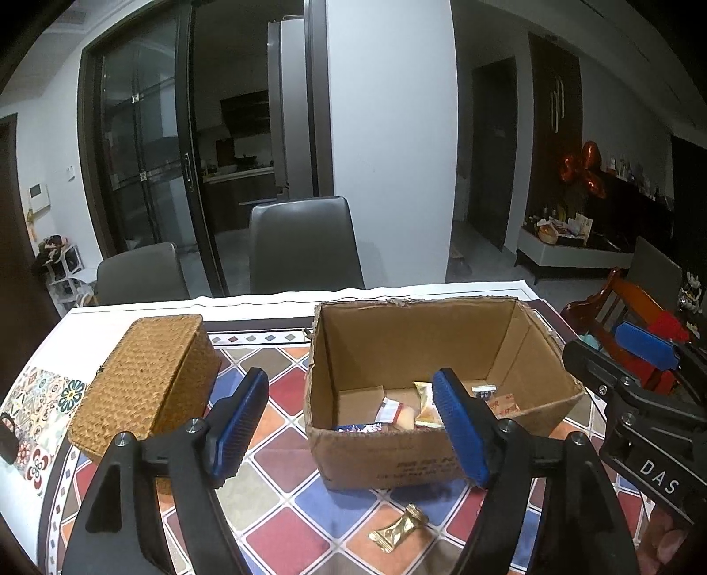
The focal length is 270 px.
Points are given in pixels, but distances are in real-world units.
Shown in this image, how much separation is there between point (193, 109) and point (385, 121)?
1.00 meters

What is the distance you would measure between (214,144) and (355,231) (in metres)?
2.93

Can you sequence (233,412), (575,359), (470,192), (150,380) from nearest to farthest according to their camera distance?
(233,412)
(575,359)
(150,380)
(470,192)

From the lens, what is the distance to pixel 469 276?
1.67m

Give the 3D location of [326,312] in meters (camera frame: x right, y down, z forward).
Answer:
(-0.025, 0.012, 0.281)

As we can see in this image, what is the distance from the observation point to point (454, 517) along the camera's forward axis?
0.20 metres

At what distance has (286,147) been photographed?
1.25 meters

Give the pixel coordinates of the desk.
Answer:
[52, 353]

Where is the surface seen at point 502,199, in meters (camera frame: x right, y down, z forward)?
(1.606, -1.075, 2.408)

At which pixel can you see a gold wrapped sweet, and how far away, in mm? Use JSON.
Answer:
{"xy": [399, 528], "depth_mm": 197}

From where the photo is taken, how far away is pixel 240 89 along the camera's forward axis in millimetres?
2304

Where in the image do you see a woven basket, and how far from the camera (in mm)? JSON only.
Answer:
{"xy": [146, 389], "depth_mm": 247}

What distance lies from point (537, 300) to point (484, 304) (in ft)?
1.28

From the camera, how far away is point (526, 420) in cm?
16.1

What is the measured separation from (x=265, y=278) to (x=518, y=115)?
261.4cm

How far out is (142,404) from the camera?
0.746ft

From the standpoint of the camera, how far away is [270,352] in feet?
1.43

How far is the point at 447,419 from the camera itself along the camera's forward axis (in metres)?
0.10

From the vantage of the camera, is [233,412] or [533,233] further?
[533,233]

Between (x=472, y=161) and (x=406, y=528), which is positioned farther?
(x=472, y=161)
